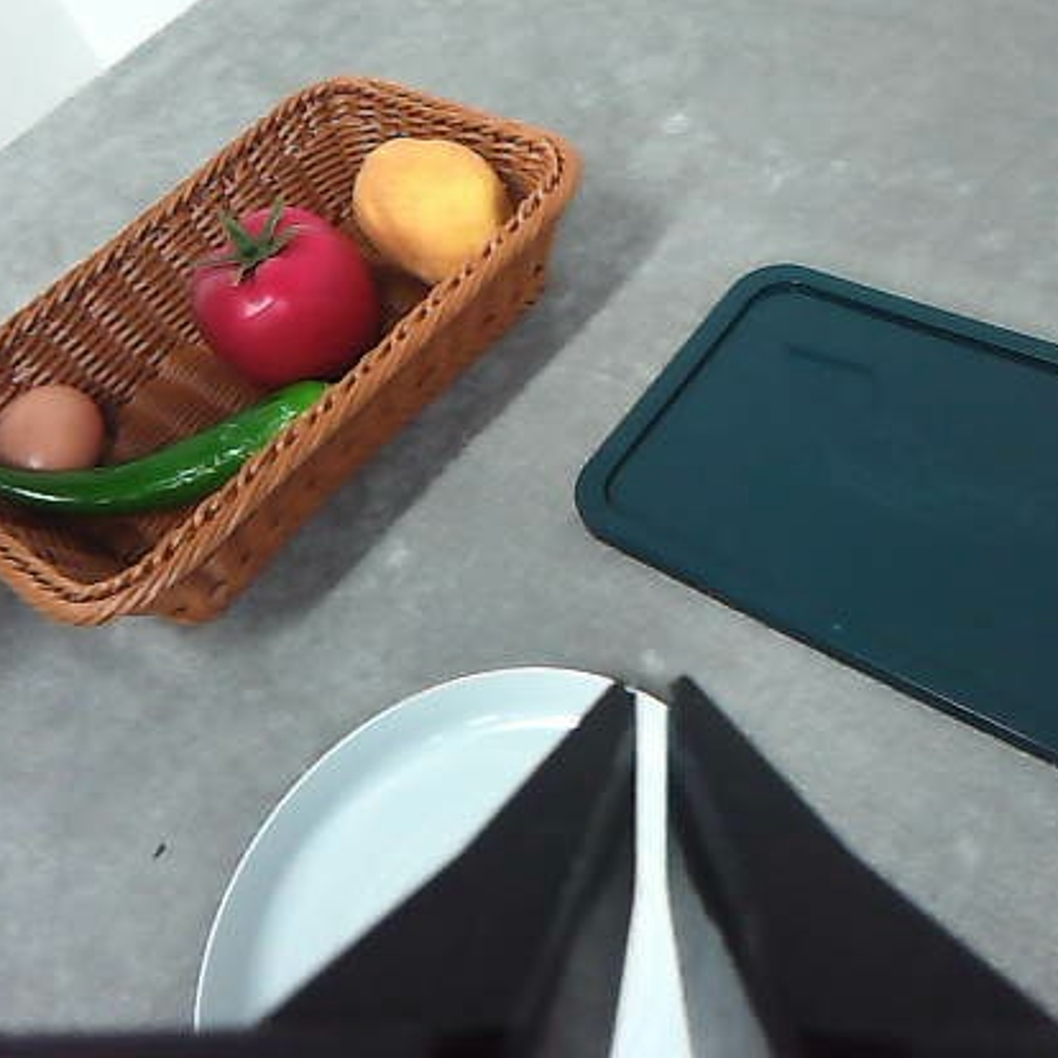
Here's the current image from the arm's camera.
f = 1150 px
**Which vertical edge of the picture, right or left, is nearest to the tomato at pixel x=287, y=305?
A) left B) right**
A)

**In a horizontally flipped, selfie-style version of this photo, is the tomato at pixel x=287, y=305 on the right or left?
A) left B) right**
B)

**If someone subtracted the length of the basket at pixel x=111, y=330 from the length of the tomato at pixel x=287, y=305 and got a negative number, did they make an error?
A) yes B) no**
B)

